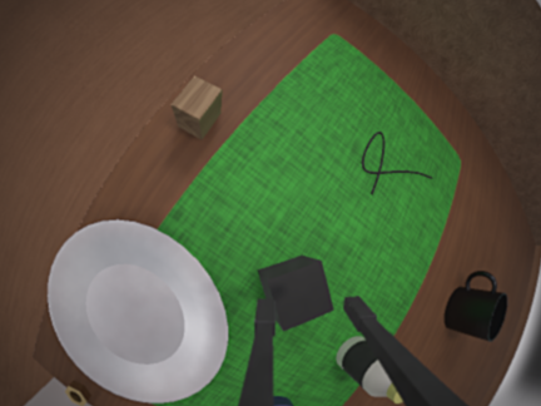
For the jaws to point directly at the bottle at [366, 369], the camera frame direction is down.
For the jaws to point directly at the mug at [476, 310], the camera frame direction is down.
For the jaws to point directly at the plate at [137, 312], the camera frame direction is down.
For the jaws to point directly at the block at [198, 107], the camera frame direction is up.
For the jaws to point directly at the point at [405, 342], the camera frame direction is down.
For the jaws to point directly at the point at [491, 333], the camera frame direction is down.
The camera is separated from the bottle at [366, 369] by 193 mm.
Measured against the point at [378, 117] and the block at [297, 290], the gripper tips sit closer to the block at [297, 290].
